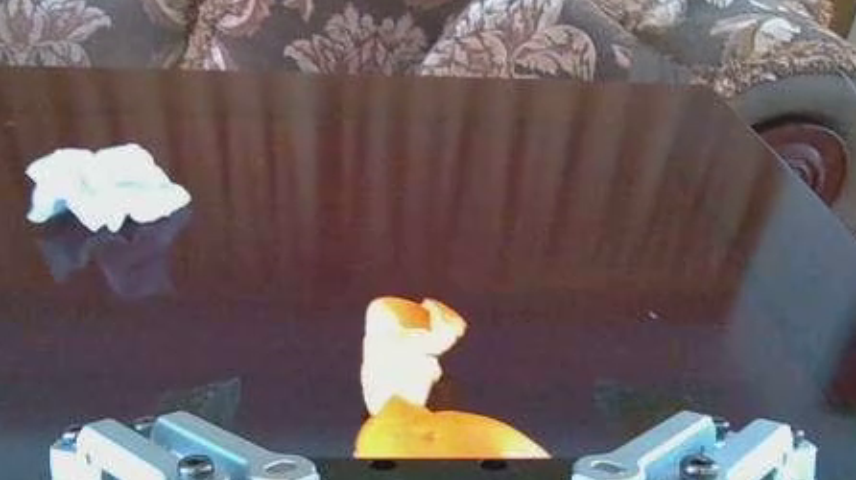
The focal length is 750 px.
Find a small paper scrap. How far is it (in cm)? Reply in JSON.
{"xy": [116, 185], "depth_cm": 35.0}
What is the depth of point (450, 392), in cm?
27.6
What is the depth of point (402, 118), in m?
0.460
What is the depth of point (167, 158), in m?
0.407
